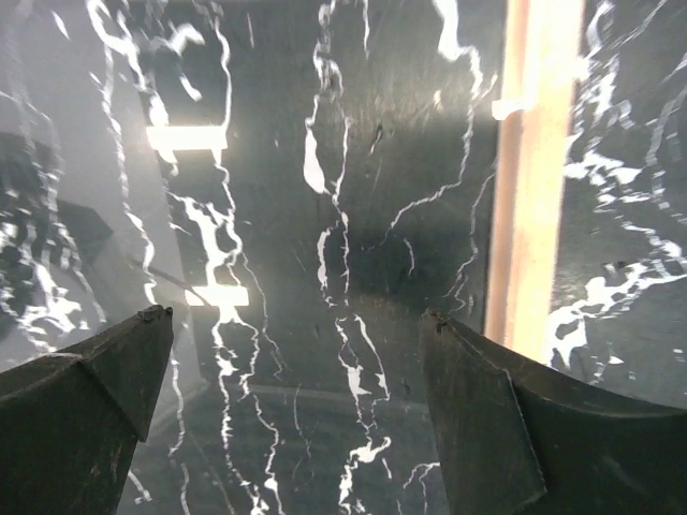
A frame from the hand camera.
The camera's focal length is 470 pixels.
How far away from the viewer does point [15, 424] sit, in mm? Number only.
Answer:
68
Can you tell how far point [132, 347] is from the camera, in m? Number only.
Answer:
0.113
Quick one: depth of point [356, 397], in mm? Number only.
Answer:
221
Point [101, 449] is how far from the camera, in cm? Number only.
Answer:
9.6
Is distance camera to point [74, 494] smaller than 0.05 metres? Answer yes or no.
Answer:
No.
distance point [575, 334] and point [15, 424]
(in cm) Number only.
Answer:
19.4
